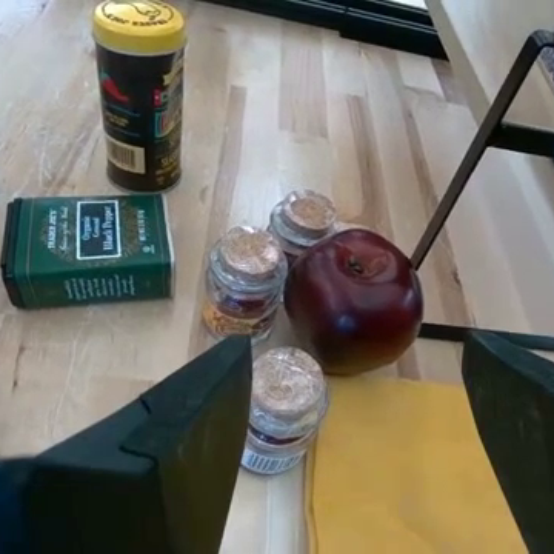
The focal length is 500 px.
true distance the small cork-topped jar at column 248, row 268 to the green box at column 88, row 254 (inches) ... 3.4
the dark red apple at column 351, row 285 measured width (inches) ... 2.5
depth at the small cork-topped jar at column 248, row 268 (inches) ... 9.3
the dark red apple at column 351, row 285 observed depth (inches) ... 9.0
